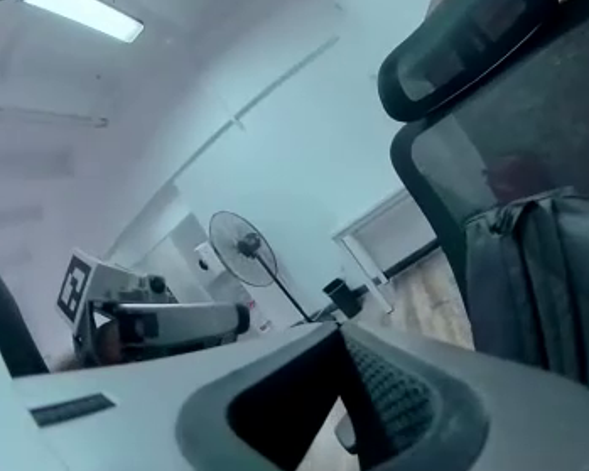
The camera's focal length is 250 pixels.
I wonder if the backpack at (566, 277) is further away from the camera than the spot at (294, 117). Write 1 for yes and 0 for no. 0
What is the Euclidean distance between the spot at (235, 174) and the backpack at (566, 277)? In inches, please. 99.8 in.
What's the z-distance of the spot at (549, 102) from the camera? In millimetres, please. 203 mm.
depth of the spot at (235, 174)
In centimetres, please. 246.3 cm.
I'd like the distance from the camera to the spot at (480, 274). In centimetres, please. 25.0 cm.
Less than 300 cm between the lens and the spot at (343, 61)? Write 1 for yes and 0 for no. 1
